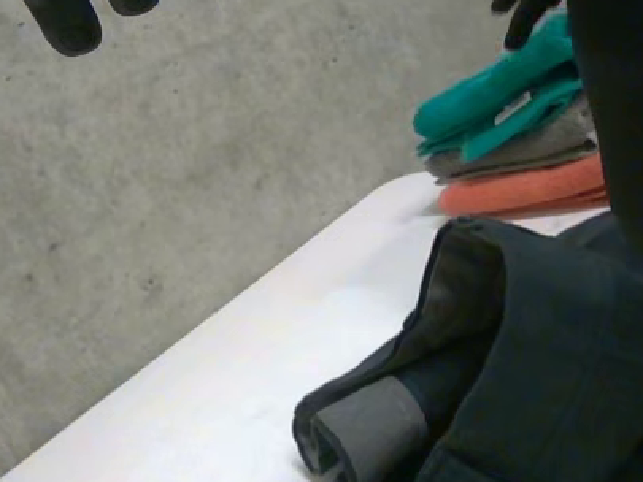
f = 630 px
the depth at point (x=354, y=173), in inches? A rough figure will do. Maybe 38 inches.
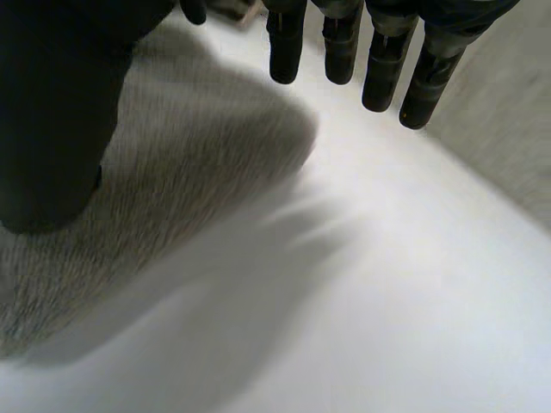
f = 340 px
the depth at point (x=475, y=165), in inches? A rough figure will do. Maybe 22 inches.
